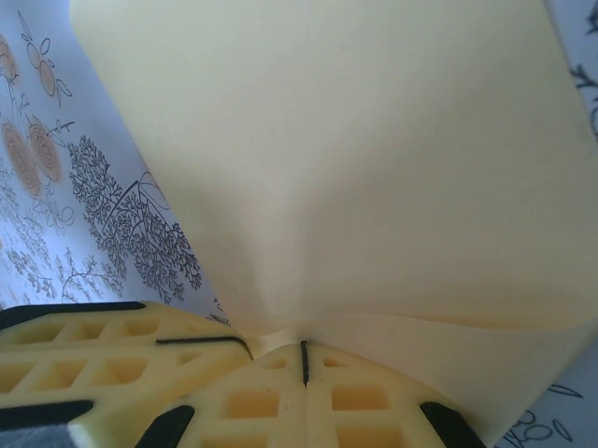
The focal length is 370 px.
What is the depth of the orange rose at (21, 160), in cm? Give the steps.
Actual size ≈ 3.8 cm
Opposite edges: (4, 124), (37, 194)
Size in pixels = √((37 - 4)² + (194 - 124)²) = 77 px
Distance from the camera = focal length × actual size / size in pixels = 370 × 3.8 / 77 = 18.3 cm
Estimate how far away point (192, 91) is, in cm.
8.6
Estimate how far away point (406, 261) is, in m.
0.07
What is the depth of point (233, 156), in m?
0.09
